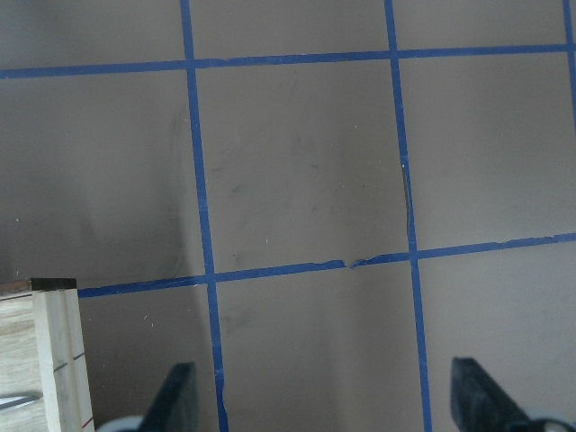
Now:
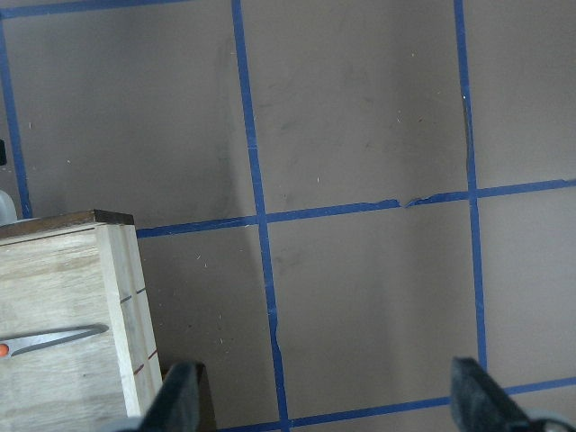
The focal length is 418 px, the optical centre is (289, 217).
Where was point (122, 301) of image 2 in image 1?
[57, 369]
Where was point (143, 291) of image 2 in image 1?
[81, 356]
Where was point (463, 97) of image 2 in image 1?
[402, 166]
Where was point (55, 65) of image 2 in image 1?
[10, 126]
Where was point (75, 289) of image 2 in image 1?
[10, 354]
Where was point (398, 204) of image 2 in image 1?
[343, 265]
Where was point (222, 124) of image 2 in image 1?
[174, 186]
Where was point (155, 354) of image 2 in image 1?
[90, 421]
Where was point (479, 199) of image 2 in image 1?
[419, 260]
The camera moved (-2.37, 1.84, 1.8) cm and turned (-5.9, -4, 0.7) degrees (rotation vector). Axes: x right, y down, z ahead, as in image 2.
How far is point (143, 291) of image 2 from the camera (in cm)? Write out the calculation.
In image 1: (81, 356)
Lens distortion: small
With the camera's turn undone = (81, 356) rotated by (5.9, 4, -0.7) degrees = (123, 308)
Parallax in x = 123 - 143 = -20 px
Pixels from centre = 123 - 289 = -166 px
Depth = (focal length × move right - pixels from centre × move ahead) / parallax = (418 × (-2.37) - (-166) × 1.8) / (-20) = (-990.66 - (-298.8)) / (-20) = -691.86 / (-20) = 34.6 cm
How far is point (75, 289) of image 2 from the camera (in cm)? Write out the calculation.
In image 1: (10, 354)
Lens distortion: small
With the camera's turn undone = (10, 354) rotated by (5.9, 4, -0.7) degrees = (58, 306)
Parallax in x = 58 - 75 = -17 px
Pixels from centre = 58 - 289 = -231 px
Depth = (focal length × move right - pixels from centre × move ahead) / parallax = (418 × (-2.37) - (-231) × 1.8) / (-17) = (-990.66 - (-415.8)) / (-17) = -574.86 / (-17) = 33.8 cm
